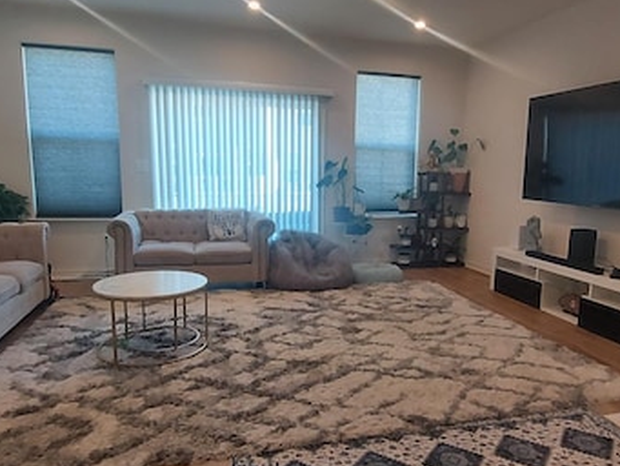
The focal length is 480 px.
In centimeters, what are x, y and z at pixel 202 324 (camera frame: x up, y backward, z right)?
(-69, -362, -79)

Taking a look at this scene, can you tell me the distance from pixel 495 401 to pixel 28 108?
200 inches

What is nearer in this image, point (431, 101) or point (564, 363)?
point (564, 363)

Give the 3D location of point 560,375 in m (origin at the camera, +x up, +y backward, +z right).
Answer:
(-0.84, -2.72, 1.48)

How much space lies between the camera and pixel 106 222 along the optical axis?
5.33 metres

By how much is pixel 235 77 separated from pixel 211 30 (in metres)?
0.54

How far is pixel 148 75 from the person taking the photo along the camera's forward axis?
5207mm

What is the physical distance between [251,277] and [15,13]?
345 centimetres

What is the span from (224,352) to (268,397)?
0.70 meters

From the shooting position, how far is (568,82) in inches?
172

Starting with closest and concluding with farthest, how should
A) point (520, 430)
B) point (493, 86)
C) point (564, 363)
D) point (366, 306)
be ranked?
point (520, 430) → point (564, 363) → point (366, 306) → point (493, 86)

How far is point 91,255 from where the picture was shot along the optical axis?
17.4 feet

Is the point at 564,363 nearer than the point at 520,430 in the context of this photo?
No

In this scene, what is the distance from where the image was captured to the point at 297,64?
5546mm

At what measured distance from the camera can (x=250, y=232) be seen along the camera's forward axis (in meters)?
4.74

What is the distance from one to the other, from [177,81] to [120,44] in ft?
2.11

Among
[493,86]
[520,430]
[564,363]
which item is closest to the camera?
[520,430]

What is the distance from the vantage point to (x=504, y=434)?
212 cm

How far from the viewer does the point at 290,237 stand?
16.1ft

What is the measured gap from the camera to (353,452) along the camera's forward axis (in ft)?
6.57

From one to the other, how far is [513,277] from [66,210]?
4614 mm

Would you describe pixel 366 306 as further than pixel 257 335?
Yes

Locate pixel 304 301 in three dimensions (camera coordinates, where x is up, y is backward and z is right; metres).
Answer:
(-0.61, -4.28, -0.04)
